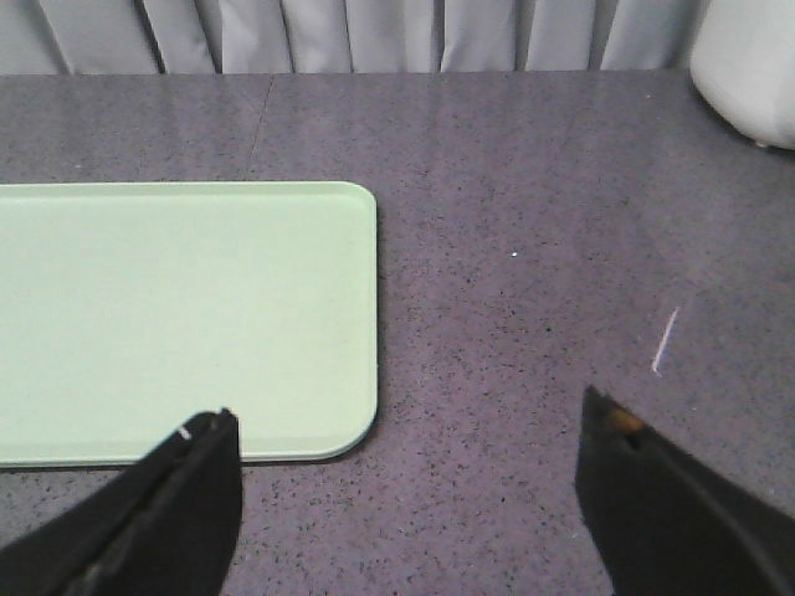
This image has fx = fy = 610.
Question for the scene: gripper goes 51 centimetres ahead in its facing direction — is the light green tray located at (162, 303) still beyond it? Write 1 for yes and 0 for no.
0
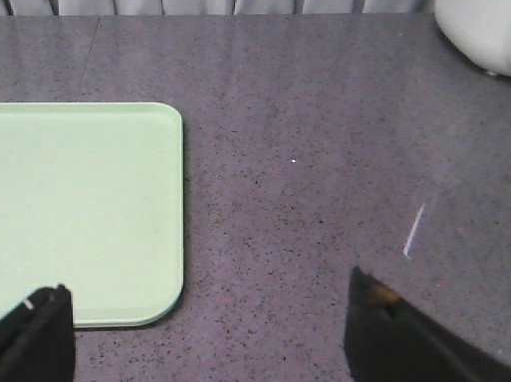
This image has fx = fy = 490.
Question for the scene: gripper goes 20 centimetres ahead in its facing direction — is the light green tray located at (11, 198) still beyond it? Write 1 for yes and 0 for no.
1
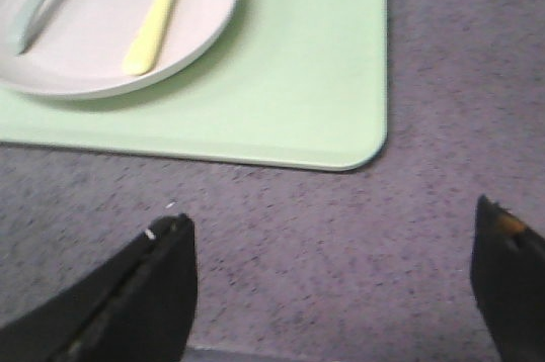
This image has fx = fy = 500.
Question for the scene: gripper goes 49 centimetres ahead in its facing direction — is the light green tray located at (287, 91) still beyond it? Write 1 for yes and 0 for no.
0
